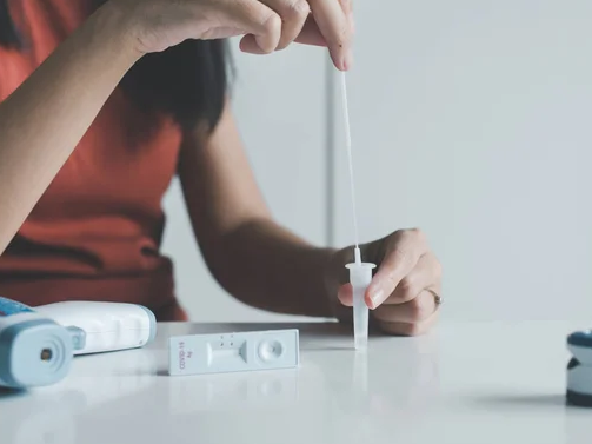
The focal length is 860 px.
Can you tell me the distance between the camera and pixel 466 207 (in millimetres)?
1911

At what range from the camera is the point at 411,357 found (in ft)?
2.21

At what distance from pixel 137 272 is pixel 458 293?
3.40ft

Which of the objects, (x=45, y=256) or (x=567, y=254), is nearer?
(x=45, y=256)

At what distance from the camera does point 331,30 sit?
71 cm

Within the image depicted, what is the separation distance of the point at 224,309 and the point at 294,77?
1.74ft

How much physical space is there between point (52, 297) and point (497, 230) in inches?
46.2

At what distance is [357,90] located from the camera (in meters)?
1.87

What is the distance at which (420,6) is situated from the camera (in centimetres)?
187

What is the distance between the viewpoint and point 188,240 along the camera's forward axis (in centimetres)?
185

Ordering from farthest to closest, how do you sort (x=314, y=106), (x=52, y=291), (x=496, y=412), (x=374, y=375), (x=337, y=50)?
(x=314, y=106) > (x=52, y=291) > (x=337, y=50) > (x=374, y=375) > (x=496, y=412)

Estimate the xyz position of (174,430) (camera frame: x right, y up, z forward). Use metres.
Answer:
(-0.07, -0.11, 0.46)

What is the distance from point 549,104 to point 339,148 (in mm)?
472

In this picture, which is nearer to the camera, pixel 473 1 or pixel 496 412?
pixel 496 412

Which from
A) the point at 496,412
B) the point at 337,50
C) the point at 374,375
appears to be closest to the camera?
the point at 496,412

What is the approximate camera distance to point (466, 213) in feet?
6.28

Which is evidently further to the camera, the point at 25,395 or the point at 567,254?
the point at 567,254

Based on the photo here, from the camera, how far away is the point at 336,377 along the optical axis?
1.97 feet

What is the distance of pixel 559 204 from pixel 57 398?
5.18ft

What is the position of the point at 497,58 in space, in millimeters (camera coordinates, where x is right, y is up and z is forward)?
(440, 358, 1883)

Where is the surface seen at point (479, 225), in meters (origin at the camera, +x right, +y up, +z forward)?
(0.41, -0.01, 1.92)

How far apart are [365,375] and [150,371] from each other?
0.50 feet

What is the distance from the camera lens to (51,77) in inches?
28.1
